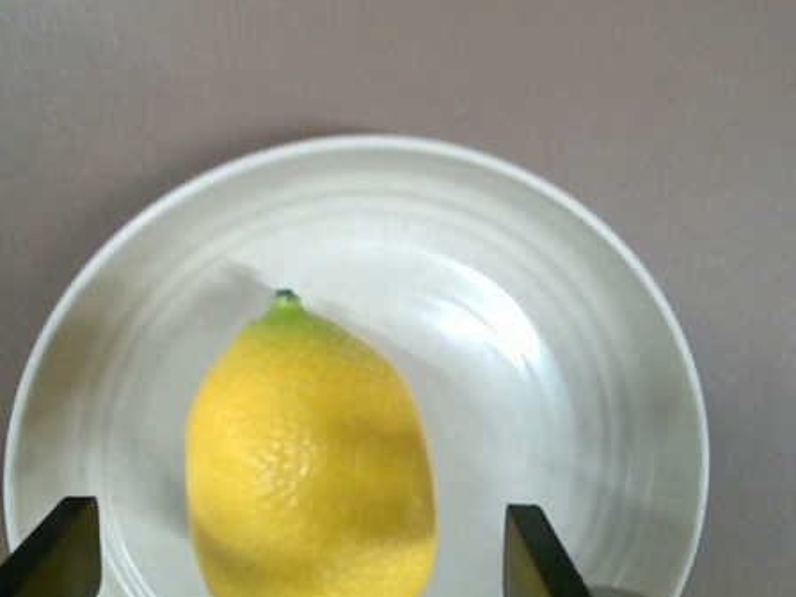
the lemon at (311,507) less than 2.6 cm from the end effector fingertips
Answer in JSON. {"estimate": true}
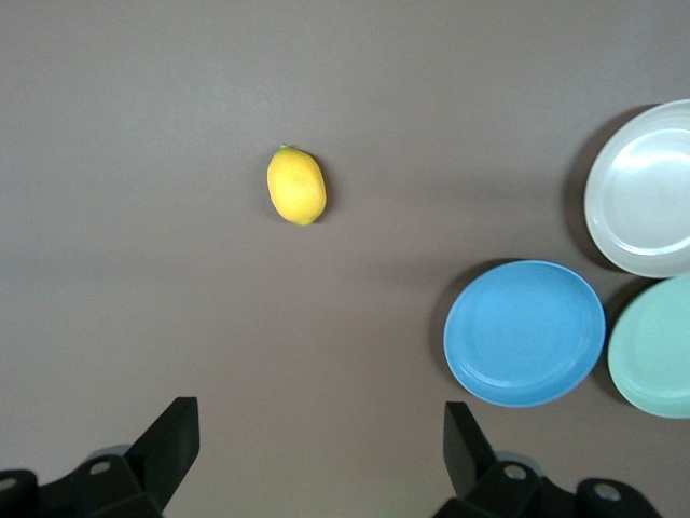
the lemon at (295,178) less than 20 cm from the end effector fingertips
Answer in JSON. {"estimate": false}
